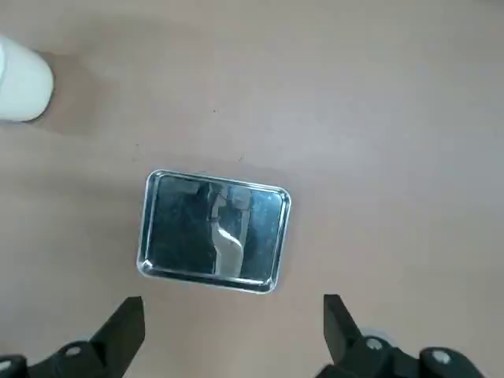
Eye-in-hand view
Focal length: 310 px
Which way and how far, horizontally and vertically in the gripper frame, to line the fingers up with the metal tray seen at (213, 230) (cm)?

Move the gripper 6.8 cm left and 6.9 cm down.

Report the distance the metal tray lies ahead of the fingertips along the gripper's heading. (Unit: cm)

41.4 cm more.

